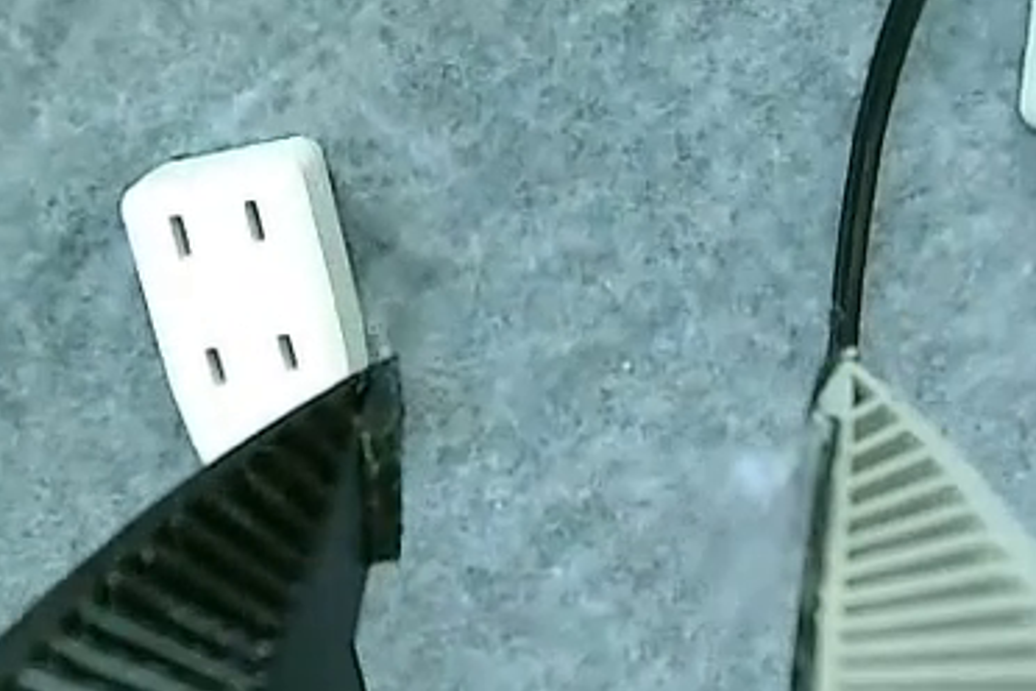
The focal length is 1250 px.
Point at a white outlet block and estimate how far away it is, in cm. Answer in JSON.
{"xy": [238, 291], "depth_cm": 19.6}
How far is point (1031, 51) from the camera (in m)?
0.200
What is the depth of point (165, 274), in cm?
19.6
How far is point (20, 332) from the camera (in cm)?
22.0
